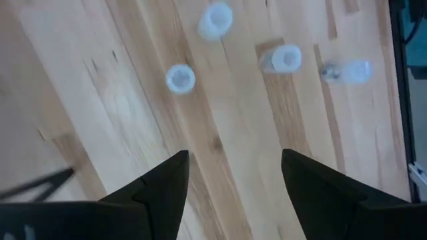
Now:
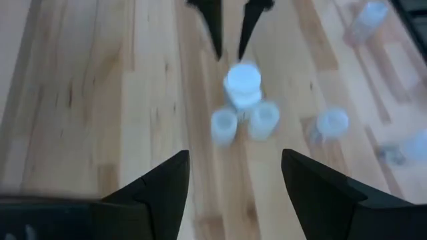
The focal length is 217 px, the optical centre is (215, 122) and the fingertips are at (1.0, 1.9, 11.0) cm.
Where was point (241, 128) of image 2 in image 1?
[198, 71]
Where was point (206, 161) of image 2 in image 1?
[168, 110]
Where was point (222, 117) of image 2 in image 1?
[178, 74]
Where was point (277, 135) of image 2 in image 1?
[233, 69]
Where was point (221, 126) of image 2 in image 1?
[179, 83]
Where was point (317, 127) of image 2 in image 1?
[272, 62]
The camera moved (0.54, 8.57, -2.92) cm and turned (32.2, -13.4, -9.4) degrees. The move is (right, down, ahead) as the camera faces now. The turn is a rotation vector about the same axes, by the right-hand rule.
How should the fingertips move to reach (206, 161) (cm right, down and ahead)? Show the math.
Match in image 1: (168, 110)
Lens distortion: small
Corrected for the turn = (168, 110) rotated by (-32.2, 13.4, 9.4) degrees = (210, 237)
Disparity in y = 237 - 161 = 76 px
Pixels from centre = 237 - 122 = 115 px
Depth = (focal length × move down - pixels from centre × move ahead) / disparity = (217 × 8.57 - 115 × (-2.92)) / 76 = (1859.69 - (-335.8)) / 76 = 2195.49 / 76 = 28.9 cm
Right of the camera = (x - centre x) × depth / focal length = (206 - 215) × 28.9 / 217 = -1.2 cm
Down from the camera = (y - centre y) × depth / focal length = (161 - 122) × 28.9 / 217 = 5.2 cm
From the fingertips = (right, down, depth) - fingertips = (-1.2, 5.2, 28.9) - (1.0, 1.9, 11.0) = (-2.2, 3.3, 17.9) cm
Between the fingers? no
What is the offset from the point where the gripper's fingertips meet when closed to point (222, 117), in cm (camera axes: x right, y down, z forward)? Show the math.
Match in image 1: (178, 74)
Lens distortion: small
Corrected for the turn = (178, 74) rotated by (-32.2, 13.4, 9.4) degrees = (228, 198)
Disparity in y = 198 - 117 = 81 px
Pixels from centre = 198 - 122 = 76 px
Depth = (focal length × move down - pixels from centre × move ahead) / disparity = (217 × 8.57 - 76 × (-2.92)) / 81 = (1859.69 - (-221.92)) / 81 = 2081.61 / 81 = 25.7 cm
Right of the camera = (x - centre x) × depth / focal length = (222 - 215) × 25.7 / 217 = 0.8 cm
Down from the camera = (y - centre y) × depth / focal length = (117 - 122) × 25.7 / 217 = -0.6 cm
From the fingertips = (right, down, depth) - fingertips = (0.8, -0.6, 25.7) - (1.0, 1.9, 11.0) = (-0.2, -2.5, 14.7) cm
Between the fingers? no
